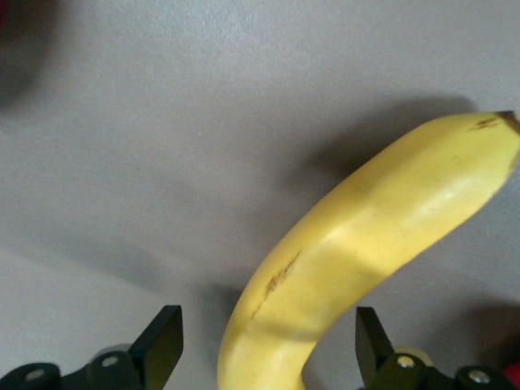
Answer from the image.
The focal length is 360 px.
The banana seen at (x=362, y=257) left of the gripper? no
